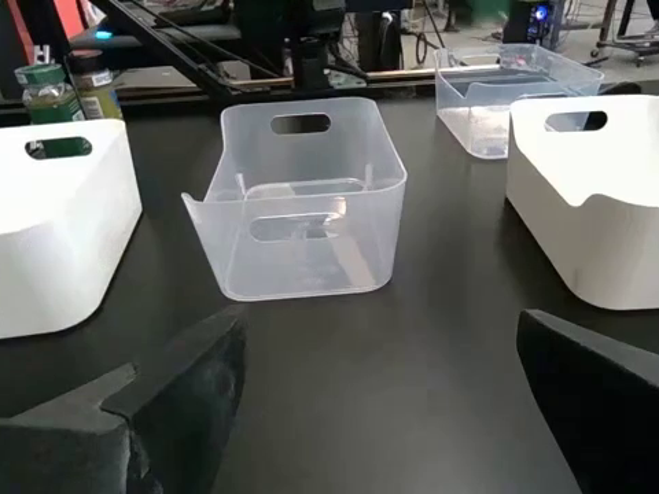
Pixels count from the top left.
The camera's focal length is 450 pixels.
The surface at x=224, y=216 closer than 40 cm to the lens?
yes
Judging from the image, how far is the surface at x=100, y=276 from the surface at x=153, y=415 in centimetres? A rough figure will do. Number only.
30
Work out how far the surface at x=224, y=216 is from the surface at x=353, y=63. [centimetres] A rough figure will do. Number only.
60
